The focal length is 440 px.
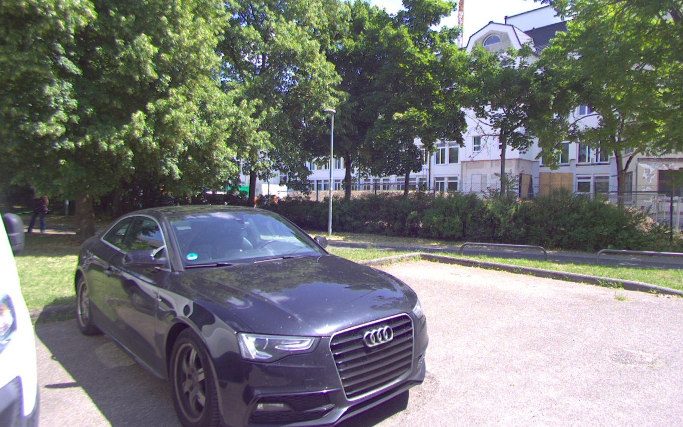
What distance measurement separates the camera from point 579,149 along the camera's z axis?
144ft

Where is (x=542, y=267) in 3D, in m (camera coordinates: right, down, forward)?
(3.91, 1.01, 8.42)

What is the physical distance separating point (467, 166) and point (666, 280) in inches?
1721

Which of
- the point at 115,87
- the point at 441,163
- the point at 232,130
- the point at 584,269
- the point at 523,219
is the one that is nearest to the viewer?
the point at 584,269

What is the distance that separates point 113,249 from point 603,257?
37.9ft

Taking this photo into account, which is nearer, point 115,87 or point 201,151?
point 115,87

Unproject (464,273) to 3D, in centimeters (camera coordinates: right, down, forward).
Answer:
(237, 111, 840)

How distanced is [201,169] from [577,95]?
482 inches

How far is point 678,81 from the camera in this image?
1095 cm

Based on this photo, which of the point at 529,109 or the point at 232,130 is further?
the point at 529,109

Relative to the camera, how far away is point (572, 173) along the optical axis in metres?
44.3

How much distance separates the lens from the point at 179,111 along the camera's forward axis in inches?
400

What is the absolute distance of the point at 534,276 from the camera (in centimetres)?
822

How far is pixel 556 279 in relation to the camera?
791cm

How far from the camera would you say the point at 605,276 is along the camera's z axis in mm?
7593

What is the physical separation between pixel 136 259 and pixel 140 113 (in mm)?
7327

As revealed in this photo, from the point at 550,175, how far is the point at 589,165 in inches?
158

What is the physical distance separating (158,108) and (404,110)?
365 inches

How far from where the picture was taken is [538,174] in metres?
46.9

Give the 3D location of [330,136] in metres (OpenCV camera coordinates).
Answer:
(-0.44, -3.14, 18.65)

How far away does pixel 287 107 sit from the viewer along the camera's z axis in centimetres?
2119

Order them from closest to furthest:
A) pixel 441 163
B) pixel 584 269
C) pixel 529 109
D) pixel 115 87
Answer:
1. pixel 584 269
2. pixel 115 87
3. pixel 529 109
4. pixel 441 163

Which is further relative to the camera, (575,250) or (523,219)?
(523,219)
